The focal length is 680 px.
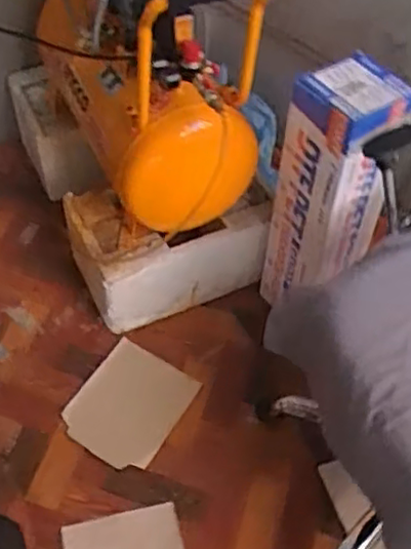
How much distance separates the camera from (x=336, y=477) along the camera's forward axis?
55.42 inches

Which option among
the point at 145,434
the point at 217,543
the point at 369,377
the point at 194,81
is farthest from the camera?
the point at 145,434

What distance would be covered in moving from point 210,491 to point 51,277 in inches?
28.57

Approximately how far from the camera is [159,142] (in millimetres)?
1390

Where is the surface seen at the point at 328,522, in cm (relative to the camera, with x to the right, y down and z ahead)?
(25.1, 50.6, 140.1)

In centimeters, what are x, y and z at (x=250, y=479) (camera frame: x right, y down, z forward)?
(9.3, 42.1, 141.0)

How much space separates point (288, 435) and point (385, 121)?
663 mm

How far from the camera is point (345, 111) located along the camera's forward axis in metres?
1.21

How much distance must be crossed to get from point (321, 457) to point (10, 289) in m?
0.90

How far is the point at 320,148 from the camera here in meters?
1.27

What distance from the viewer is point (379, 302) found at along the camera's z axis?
1115 millimetres

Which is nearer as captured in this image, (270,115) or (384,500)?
(384,500)

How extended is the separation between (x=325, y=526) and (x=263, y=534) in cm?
13.3

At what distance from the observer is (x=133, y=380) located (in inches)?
62.17

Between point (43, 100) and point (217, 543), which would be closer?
point (217, 543)

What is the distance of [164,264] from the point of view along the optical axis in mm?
1395

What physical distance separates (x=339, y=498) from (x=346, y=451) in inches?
12.20

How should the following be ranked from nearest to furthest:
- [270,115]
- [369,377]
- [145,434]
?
1. [369,377]
2. [145,434]
3. [270,115]

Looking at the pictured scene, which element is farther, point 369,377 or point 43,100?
point 43,100

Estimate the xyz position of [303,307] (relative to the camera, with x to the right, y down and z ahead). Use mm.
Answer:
(171, 56, 1182)

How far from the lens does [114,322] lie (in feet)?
5.42

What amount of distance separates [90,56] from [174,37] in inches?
9.01

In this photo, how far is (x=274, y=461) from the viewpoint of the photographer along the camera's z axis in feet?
4.63
